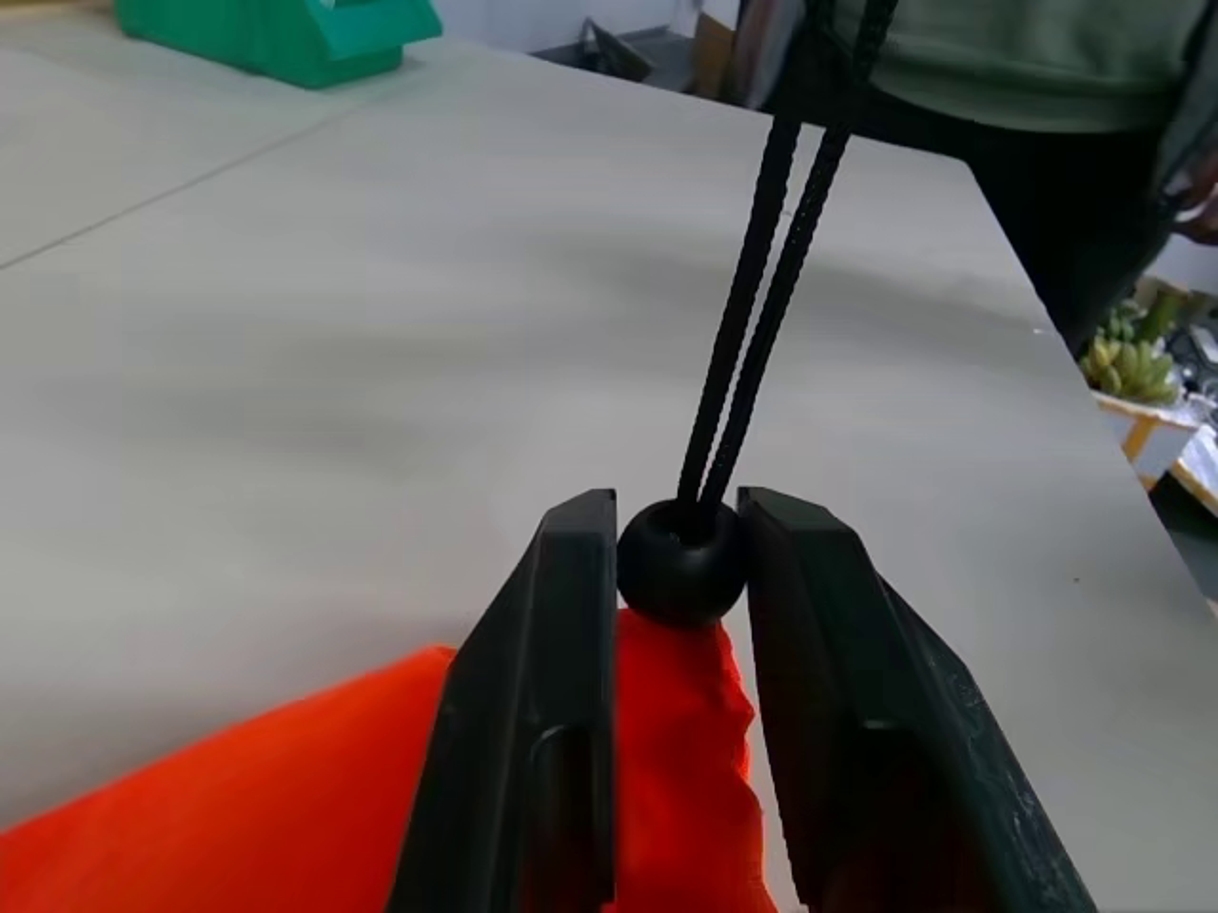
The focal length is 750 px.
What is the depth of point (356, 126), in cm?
40.8
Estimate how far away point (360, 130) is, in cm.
40.4
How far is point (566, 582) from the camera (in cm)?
7.3
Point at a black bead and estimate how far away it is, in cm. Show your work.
Pixel: (682, 579)
Edges: (681, 512), (681, 626)
Apparent span = 626 − 512 = 114 px
Physical span ≈ 1.4 cm
Distance from the camera = focal length × physical span / apparent span = 750 × 1.4 / 114 = 9.2 cm
